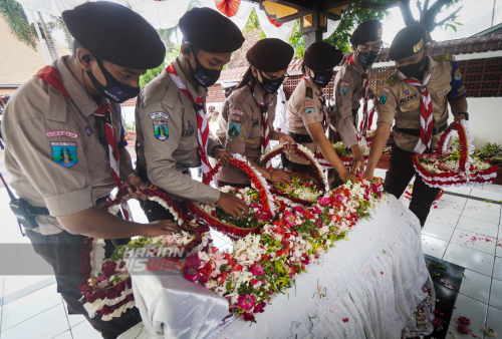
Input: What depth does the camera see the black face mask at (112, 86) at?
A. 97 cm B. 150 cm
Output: A
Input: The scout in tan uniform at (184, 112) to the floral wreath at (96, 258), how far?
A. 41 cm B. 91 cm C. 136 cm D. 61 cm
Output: D
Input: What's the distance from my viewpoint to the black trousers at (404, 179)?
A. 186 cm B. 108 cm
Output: A
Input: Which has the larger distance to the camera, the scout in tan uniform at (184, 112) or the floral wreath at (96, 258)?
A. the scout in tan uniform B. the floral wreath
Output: A
